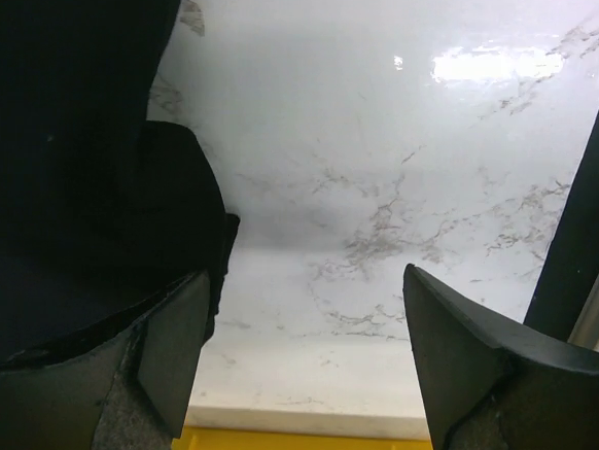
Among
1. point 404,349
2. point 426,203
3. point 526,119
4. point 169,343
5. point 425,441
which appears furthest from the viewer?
point 425,441

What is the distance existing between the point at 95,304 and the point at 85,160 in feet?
0.213

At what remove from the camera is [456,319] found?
0.093m

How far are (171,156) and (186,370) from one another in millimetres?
81

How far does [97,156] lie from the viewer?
15.3 cm

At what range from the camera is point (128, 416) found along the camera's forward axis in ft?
0.272

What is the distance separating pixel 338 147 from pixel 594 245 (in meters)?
0.117

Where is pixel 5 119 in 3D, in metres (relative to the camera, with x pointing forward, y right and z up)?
(0.142, -0.103, 0.037)

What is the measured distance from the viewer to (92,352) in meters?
0.074

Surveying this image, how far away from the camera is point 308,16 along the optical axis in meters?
0.130

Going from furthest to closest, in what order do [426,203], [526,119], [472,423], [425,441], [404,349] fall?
[425,441] → [404,349] → [426,203] → [526,119] → [472,423]

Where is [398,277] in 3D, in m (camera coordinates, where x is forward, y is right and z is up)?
(0.185, 0.046, -0.024)

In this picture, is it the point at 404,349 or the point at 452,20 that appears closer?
the point at 452,20

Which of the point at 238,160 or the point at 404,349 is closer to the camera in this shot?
the point at 238,160

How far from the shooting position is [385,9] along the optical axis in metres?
0.126

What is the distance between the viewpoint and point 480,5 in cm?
12.3

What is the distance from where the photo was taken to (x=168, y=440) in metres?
0.105

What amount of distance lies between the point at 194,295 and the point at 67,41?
0.093 m

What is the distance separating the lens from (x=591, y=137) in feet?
0.463

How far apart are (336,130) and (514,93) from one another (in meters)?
0.063

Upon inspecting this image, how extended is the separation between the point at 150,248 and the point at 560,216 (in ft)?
0.557

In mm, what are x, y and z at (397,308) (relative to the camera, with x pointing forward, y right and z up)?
(196, 48, -41)

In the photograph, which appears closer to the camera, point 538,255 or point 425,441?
point 538,255
